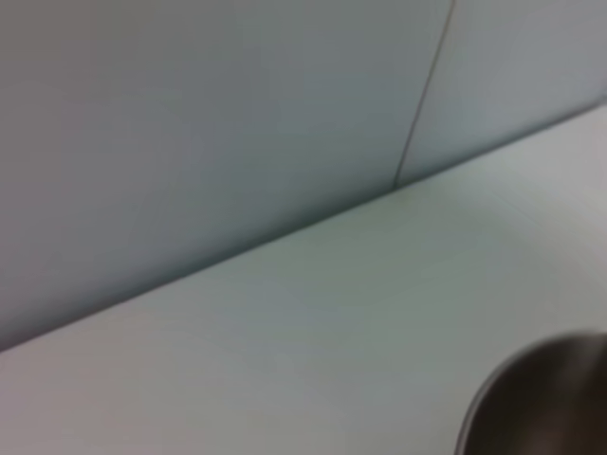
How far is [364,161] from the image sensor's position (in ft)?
1.405

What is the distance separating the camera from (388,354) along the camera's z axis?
12.88 inches

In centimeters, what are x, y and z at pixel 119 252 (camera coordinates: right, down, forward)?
(-9.6, 1.2, 31.3)

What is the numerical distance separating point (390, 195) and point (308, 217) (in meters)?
0.080

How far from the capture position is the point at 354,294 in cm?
36.1

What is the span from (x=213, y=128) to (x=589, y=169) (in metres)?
0.405

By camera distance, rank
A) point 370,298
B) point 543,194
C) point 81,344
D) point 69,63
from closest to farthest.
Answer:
point 69,63
point 81,344
point 370,298
point 543,194

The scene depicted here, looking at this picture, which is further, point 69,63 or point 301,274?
point 301,274

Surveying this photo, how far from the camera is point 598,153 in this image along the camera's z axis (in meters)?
0.584

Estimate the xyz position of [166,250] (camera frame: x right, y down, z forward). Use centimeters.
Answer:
(-7.6, 1.2, 33.7)

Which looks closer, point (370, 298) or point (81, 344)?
point (81, 344)

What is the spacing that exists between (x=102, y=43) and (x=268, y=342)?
0.173m

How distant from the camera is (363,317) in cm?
34.8

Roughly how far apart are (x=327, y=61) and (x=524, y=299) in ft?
0.663

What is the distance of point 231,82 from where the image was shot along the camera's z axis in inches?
11.71

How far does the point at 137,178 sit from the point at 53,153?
0.047 metres

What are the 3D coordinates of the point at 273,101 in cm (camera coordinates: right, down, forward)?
(-1.3, -7.2, 32.6)

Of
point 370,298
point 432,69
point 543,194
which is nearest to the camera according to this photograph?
point 370,298

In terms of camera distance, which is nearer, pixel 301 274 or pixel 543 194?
pixel 301 274

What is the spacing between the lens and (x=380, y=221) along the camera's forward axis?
42.9 cm

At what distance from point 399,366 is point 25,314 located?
200mm

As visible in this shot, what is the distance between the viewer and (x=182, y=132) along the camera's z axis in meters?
0.294

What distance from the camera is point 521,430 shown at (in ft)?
0.801
